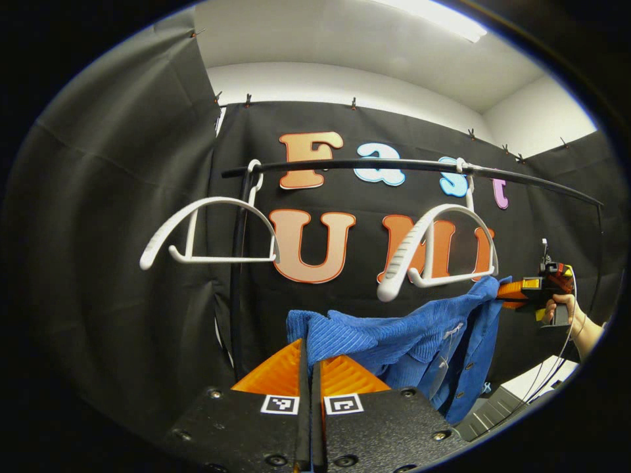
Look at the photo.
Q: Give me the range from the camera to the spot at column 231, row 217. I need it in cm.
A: Approx. 77 centimeters
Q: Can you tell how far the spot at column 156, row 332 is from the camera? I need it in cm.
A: Approx. 40 centimeters
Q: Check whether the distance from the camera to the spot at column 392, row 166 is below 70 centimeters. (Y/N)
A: Y
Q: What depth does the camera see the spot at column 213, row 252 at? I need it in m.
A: Approx. 0.74 meters
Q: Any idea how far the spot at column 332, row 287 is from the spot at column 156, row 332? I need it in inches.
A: Approx. 25 inches
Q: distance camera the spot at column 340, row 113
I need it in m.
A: Approx. 0.89 meters
